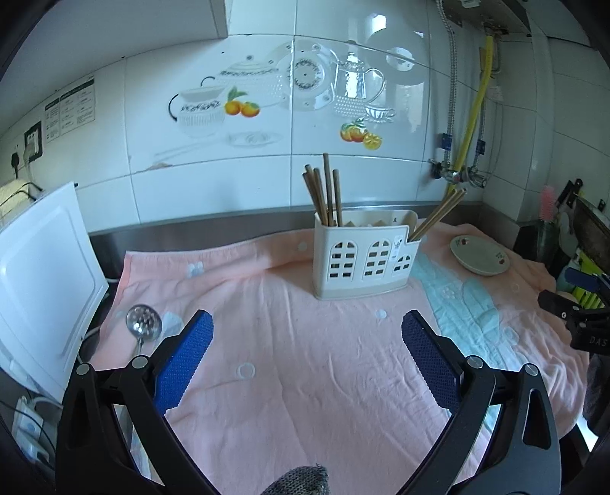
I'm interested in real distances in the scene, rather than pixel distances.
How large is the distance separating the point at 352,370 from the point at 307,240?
282mm

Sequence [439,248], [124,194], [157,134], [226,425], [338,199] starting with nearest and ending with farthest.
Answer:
[226,425]
[338,199]
[157,134]
[124,194]
[439,248]

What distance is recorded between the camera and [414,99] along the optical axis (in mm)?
422

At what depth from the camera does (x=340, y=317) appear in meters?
0.372

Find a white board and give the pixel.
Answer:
(41, 274)

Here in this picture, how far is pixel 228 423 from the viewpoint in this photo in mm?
204

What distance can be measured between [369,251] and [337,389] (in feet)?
0.705

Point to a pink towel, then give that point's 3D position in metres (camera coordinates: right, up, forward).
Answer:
(305, 361), at (-0.003, -0.159, 0.296)

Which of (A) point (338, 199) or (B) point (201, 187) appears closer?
(A) point (338, 199)

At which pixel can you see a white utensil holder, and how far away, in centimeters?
[363,259], 37.5 centimeters

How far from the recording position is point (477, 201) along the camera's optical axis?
2.059ft

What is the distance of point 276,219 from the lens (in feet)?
1.513

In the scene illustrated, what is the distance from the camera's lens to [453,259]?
52.4 cm

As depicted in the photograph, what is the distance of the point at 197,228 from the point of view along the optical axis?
0.425 metres

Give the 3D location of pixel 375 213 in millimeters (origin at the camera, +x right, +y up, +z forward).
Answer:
(123, 59, 408)

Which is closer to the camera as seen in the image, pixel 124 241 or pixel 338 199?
pixel 338 199

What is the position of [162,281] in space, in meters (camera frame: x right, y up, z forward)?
(-0.294, -0.072, 0.406)

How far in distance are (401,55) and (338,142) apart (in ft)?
0.886

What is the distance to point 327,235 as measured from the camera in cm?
34.4

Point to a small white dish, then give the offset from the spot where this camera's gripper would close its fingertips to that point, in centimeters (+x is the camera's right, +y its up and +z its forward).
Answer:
(478, 254), offset (47.5, 1.3, 39.7)

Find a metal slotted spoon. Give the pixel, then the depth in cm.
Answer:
(142,324), 28.7 cm

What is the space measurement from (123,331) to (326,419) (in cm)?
32.6
